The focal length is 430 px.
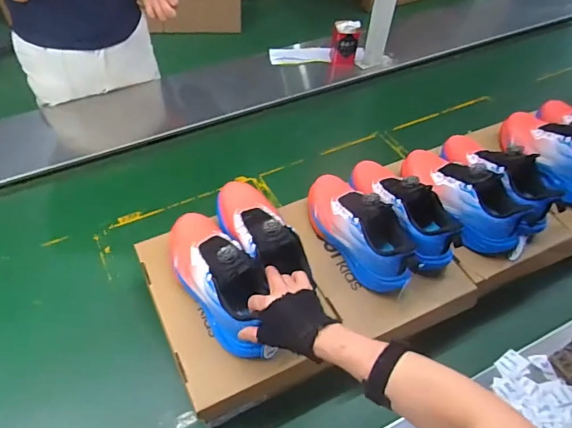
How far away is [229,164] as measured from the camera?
3.466 feet

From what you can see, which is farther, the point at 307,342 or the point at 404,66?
the point at 404,66

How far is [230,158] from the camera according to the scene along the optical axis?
106.3 cm

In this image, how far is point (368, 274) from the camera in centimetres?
69.2

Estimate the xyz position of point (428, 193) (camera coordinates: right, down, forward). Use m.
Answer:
(0.226, -0.033, 0.694)

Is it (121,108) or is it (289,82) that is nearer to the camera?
(121,108)

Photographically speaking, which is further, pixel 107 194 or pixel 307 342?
pixel 107 194

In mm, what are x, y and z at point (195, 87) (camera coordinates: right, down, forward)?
(-248, -344, 1156)

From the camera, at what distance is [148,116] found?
1.194 meters

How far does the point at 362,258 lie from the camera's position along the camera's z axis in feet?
2.261

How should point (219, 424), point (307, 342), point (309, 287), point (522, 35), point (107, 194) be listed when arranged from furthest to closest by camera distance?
point (522, 35) → point (107, 194) → point (219, 424) → point (309, 287) → point (307, 342)

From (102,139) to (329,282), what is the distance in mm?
772

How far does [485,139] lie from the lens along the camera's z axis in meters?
0.932

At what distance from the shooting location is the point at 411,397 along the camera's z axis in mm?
422

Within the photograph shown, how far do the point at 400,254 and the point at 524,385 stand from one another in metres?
0.318

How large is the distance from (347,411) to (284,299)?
25.4cm

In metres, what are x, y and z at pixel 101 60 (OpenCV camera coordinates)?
(-0.458, -0.380, 1.041)

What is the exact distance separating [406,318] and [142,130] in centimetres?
88.8

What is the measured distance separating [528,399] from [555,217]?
13.29 inches

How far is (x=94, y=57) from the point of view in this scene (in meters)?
1.027

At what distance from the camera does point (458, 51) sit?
1384 millimetres

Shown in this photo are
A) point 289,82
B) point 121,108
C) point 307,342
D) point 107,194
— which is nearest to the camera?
point 307,342

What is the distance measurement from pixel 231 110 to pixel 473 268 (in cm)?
70.0
